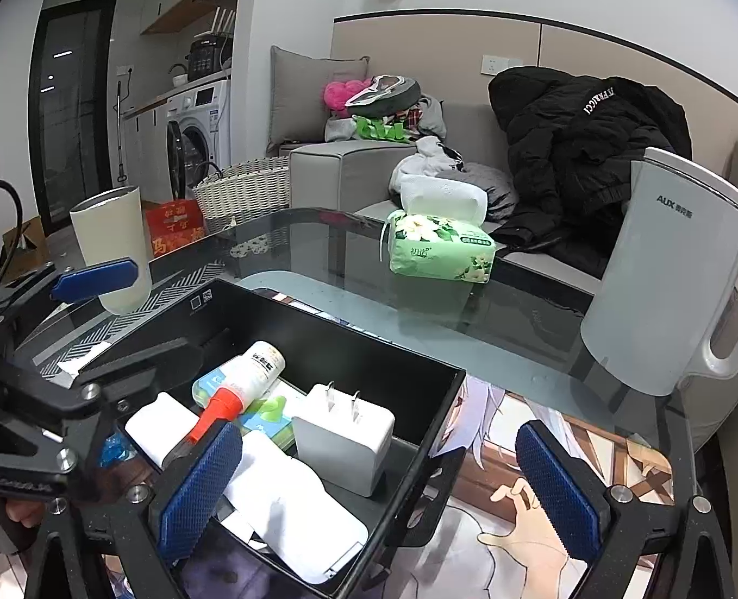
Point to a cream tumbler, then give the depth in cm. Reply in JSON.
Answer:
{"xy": [111, 248], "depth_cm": 26.0}

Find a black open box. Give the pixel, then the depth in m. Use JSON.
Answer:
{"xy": [434, 432], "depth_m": 0.123}

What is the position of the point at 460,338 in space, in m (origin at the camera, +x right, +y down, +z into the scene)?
(0.085, 0.035, 0.303)

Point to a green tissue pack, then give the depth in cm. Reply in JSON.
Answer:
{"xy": [440, 248], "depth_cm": 36.4}

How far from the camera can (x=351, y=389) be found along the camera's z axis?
0.639 feet

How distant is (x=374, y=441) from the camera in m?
0.136

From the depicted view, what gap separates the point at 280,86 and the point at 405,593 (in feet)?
5.250

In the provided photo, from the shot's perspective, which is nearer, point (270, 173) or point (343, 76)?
point (270, 173)

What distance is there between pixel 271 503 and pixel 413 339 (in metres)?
0.197

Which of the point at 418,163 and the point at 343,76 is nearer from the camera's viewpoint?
the point at 418,163

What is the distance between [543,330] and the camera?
0.323 metres

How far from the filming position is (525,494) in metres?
0.162

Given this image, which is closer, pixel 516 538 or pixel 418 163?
pixel 516 538

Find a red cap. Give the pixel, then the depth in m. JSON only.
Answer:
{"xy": [220, 407], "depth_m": 0.165}

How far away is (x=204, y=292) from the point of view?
208 millimetres

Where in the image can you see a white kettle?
(672, 280)

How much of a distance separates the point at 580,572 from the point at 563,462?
13.0 cm

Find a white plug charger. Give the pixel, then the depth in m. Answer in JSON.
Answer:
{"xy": [341, 444], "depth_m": 0.140}

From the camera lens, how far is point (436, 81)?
3.995 ft

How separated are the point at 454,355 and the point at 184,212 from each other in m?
1.394

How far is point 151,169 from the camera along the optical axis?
6.351ft

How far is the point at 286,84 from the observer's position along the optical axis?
1202 millimetres

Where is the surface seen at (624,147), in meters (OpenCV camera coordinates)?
(0.612, -0.392, 0.571)
